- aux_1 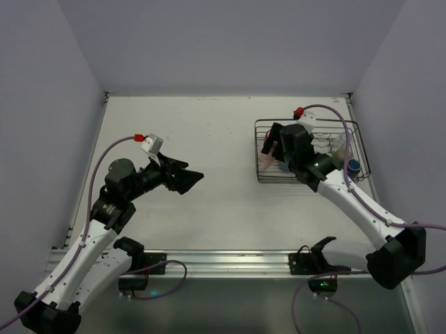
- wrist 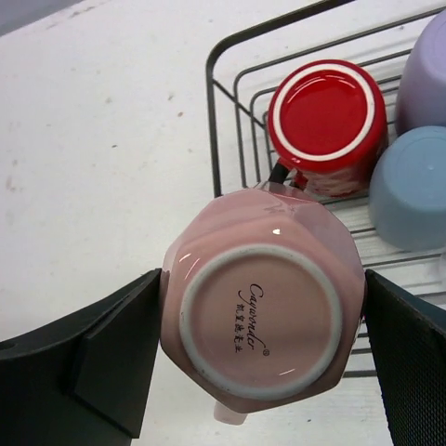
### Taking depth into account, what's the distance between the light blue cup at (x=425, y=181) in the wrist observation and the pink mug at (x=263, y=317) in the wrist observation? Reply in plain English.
approx 0.143 metres

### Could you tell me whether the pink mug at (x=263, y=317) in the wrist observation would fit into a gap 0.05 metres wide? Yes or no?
no

